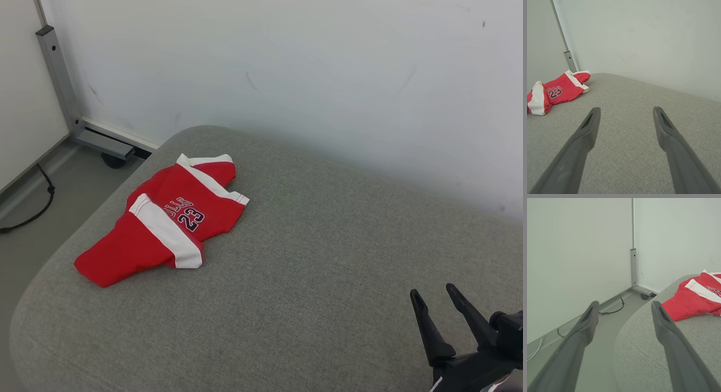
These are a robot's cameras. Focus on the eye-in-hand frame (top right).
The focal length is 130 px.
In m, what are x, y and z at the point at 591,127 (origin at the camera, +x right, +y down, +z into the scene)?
(-0.021, 0.019, 0.084)

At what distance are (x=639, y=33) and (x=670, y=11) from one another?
14.8 centimetres

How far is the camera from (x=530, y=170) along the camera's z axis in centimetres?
22.0

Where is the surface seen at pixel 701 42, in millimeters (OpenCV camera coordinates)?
(241, -169, 396)

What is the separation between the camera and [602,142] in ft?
0.764

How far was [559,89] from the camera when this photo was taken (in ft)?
1.337

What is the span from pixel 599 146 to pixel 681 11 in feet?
1.466

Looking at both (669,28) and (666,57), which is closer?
(669,28)

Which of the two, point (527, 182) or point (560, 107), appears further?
point (560, 107)

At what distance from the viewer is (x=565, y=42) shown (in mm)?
921

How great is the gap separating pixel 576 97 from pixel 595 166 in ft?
0.742

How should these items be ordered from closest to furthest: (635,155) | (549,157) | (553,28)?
1. (635,155)
2. (549,157)
3. (553,28)

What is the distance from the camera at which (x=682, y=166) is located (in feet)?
0.199

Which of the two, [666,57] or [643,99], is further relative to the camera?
[666,57]

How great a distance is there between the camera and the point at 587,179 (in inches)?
7.34

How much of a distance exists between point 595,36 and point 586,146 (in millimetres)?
761

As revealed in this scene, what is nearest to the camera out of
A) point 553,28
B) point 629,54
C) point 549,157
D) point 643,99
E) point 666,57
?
point 549,157

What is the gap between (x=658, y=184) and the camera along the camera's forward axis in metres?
0.164

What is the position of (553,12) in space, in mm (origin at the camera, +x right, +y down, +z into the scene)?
(-440, -523, 821)

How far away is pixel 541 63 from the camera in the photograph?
2.838 ft

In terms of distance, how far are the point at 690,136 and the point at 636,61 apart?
18.09 inches

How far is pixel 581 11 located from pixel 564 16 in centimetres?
19.0

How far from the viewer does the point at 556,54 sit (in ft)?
2.975
